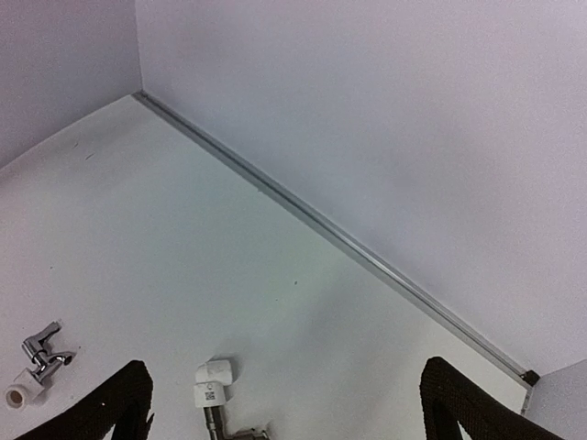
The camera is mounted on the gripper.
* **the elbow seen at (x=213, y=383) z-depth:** 35.8 cm
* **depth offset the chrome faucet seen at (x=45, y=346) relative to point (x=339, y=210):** -21.0 cm
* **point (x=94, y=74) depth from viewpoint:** 59.9 cm
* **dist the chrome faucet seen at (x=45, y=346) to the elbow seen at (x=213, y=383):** 25.3 cm
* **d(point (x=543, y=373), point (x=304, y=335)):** 47.8 cm
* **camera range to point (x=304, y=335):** 42.5 cm
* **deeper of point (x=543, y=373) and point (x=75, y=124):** Point (x=75, y=124)
